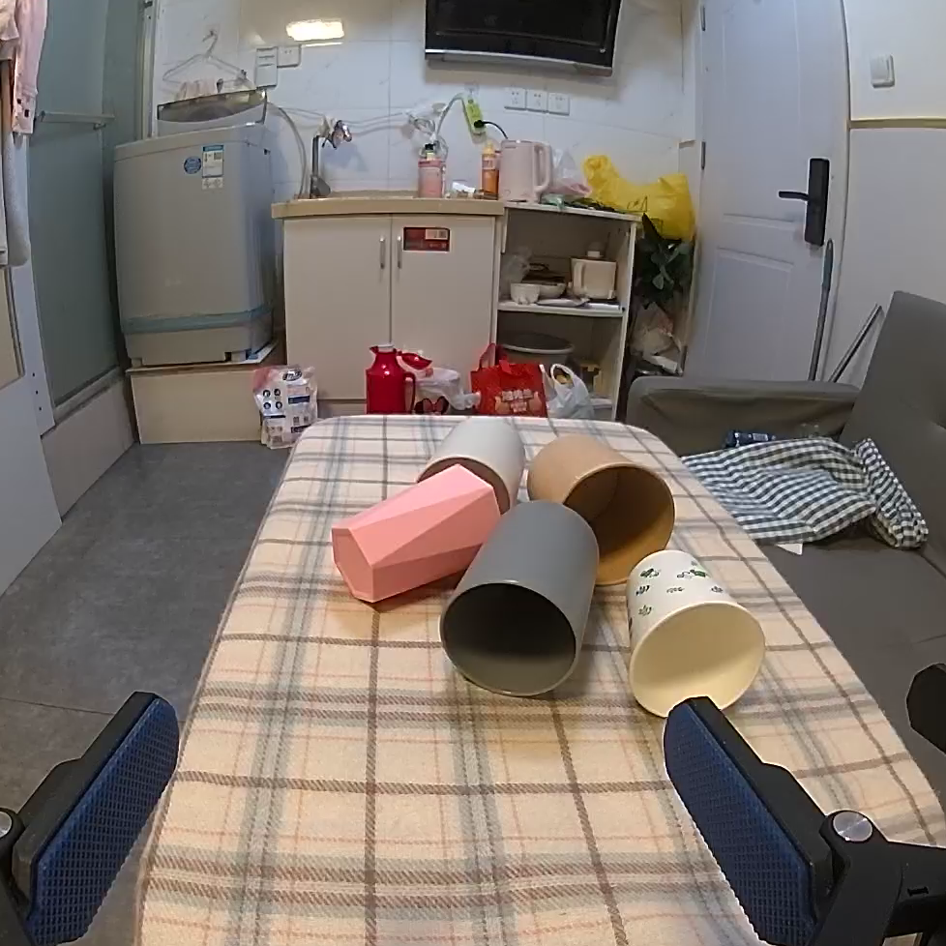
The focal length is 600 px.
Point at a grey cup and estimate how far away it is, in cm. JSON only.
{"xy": [519, 609], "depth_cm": 34.1}
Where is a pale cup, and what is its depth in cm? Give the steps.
Pixel: (486, 450)
Edges: (442, 442), (523, 472)
Apparent size = √((523 − 442)² + (472 − 442)²) = 86 px
Real size ≈ 6.1 cm
Distance = focal length × real size / apparent size = 600 × 6.1 / 86 = 42.6 cm
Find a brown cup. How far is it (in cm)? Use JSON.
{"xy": [606, 493], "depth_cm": 44.1}
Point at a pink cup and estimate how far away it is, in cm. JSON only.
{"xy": [408, 546], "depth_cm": 34.4}
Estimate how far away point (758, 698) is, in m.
0.289
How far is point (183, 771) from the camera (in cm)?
24.6
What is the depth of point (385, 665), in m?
0.317
